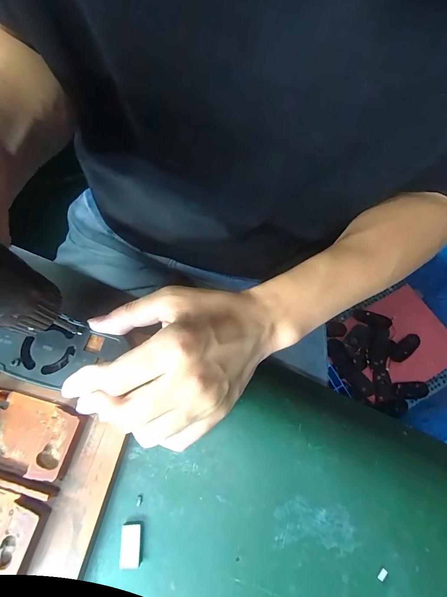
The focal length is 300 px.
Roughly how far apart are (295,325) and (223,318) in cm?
5.9

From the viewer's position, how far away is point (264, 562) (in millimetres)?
187

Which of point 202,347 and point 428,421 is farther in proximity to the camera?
point 428,421

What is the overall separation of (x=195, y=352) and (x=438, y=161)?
20.9 cm

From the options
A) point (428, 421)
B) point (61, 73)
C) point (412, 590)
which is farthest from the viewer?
point (428, 421)

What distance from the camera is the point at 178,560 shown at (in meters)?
0.189

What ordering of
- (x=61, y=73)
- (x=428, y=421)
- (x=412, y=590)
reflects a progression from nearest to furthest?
1. (x=412, y=590)
2. (x=61, y=73)
3. (x=428, y=421)

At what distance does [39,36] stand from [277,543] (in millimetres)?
378

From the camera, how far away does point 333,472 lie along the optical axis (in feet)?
0.674

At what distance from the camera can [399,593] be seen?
7.03 inches

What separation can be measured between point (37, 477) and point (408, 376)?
1.006m

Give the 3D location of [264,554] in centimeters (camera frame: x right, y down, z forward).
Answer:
(2.6, 16.0, 18.9)

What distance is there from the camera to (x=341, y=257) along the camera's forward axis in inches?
9.47

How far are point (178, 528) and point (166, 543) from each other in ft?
0.034

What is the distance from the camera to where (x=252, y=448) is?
211 mm

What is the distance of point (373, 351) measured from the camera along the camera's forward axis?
0.936 meters

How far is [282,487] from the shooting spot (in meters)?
0.203

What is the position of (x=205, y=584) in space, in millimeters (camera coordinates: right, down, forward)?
(-11, 174, 184)

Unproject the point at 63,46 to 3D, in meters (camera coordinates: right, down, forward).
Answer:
(-0.118, -0.185, 0.222)

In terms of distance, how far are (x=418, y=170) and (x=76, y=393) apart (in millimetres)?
283

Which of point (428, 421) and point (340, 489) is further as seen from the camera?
point (428, 421)

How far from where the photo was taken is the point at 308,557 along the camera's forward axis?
18.7 centimetres
